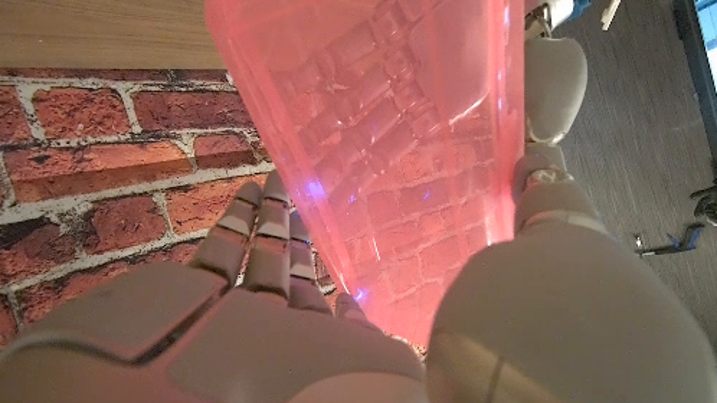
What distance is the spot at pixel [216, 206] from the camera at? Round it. 18 inches from the camera.
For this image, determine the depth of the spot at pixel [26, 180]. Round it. It's roughly 15 inches from the lens.
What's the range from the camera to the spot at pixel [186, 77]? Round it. It's roughly 19 inches from the lens.
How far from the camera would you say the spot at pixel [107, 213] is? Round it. Around 15 inches.
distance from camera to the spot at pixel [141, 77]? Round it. About 18 inches from the camera.
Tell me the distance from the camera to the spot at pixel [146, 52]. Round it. 17 inches or so.
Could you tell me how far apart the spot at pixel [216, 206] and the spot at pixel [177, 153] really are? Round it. I'd say 3 inches.
